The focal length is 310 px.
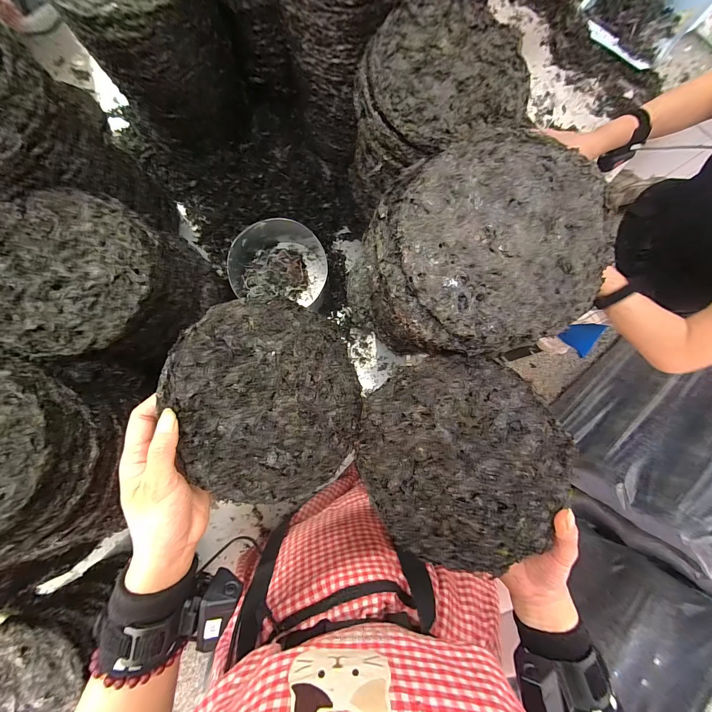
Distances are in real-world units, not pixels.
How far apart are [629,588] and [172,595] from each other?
146.9 centimetres

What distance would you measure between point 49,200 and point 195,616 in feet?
1.555

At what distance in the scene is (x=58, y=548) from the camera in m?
0.356

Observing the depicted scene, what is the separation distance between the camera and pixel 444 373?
1.039 ft

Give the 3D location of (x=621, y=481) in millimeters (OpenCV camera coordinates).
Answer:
(893, 422, 1030)

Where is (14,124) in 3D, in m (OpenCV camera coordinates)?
(-0.370, -0.251, 0.332)

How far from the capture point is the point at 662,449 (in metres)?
1.020

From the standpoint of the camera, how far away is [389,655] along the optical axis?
22.4cm

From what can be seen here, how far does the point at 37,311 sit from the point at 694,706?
1.756m

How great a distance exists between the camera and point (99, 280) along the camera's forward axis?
35.1 cm

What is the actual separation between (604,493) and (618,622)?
0.417 meters

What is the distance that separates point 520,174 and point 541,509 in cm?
30.9

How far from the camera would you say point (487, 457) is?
295mm

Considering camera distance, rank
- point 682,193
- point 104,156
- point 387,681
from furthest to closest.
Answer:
point 682,193 → point 104,156 → point 387,681

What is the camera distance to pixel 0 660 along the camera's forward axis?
38.8 centimetres

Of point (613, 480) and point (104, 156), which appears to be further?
point (613, 480)

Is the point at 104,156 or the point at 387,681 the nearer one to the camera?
the point at 387,681

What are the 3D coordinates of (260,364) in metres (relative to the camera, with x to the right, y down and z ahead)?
(-0.095, 0.008, 0.306)

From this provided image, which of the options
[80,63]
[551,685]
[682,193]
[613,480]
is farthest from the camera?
[613,480]

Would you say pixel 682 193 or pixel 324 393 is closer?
pixel 324 393

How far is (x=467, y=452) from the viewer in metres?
0.302

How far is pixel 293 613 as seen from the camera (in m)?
0.327

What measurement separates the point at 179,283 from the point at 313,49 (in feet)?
1.339
